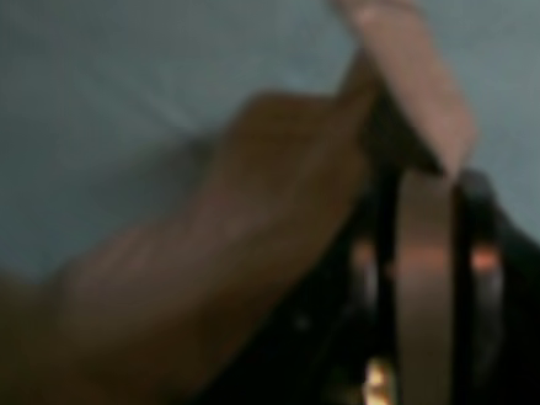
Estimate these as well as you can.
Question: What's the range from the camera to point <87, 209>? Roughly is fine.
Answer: 288 millimeters.

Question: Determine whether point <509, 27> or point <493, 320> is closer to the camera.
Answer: Point <493, 320>.

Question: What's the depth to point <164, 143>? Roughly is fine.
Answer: 274 millimeters.

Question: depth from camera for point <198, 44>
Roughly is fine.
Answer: 269 millimeters.

